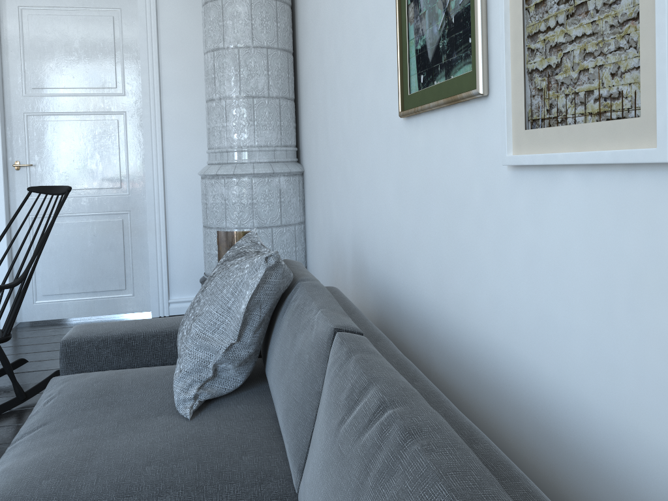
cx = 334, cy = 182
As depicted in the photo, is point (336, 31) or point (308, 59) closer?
point (336, 31)

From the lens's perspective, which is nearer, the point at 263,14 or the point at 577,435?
the point at 577,435

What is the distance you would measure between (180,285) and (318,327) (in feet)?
10.1

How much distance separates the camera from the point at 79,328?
2160 mm

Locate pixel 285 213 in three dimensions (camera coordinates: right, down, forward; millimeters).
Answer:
(-312, 203, 3690)

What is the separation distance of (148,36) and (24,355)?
2.23m

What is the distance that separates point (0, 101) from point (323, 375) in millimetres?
3612

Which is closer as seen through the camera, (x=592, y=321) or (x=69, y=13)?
(x=592, y=321)

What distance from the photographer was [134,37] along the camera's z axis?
13.6ft

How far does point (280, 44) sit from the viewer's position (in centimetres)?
372

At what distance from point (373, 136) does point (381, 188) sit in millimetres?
214

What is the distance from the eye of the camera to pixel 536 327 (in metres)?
1.10

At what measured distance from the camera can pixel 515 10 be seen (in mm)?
1108

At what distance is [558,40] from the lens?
0.99 metres

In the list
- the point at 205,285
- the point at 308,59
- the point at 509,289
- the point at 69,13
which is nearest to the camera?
the point at 509,289

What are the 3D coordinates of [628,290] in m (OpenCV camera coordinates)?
(0.43, 0.16, 0.85)

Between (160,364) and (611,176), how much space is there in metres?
1.76

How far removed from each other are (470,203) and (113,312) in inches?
138

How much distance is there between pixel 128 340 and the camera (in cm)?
208

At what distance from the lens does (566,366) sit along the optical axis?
1.01m

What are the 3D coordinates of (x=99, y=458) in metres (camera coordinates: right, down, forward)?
(-0.57, 0.67, 1.39)

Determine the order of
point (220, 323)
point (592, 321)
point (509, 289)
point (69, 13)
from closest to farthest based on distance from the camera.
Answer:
point (592, 321) < point (509, 289) < point (220, 323) < point (69, 13)

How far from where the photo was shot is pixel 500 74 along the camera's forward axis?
1197 mm
